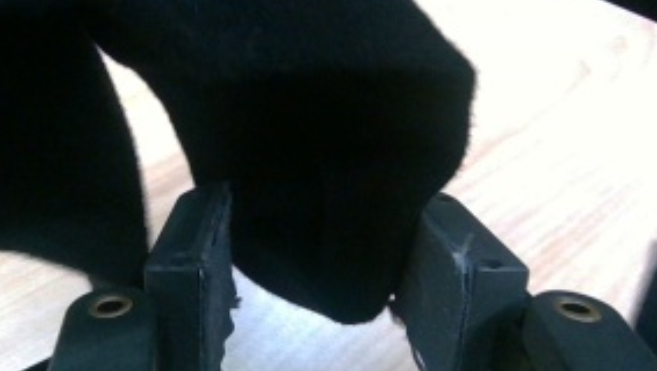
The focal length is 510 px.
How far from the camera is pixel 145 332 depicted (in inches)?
2.40

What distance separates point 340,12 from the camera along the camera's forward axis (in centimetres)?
7.5

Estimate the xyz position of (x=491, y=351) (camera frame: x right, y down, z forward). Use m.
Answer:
(0.025, 0.025, 0.079)

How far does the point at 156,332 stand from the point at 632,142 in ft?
1.02

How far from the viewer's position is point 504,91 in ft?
1.07

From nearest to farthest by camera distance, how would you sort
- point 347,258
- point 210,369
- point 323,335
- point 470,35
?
1. point 210,369
2. point 347,258
3. point 323,335
4. point 470,35

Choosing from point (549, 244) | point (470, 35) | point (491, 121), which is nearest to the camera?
point (549, 244)

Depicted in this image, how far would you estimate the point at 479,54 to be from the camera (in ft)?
1.16

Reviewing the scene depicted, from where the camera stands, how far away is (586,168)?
286 mm

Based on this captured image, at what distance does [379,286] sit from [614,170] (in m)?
0.23

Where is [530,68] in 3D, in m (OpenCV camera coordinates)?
(0.129, -0.076, 0.348)

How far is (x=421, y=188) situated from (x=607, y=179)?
23.1cm

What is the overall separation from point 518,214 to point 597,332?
0.20m

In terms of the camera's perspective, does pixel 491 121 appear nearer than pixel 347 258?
No

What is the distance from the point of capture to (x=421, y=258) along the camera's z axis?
92mm

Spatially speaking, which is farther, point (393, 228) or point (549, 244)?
point (549, 244)

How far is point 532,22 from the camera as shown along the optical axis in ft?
1.28

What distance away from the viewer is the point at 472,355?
0.08 metres

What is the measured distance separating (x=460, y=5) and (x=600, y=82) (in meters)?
0.11

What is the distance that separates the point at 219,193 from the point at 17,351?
0.14 meters

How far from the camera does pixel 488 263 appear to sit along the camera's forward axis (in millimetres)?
78

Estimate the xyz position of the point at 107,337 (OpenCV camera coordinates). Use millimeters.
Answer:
(-28, 19, 60)

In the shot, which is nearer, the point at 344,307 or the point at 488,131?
the point at 344,307
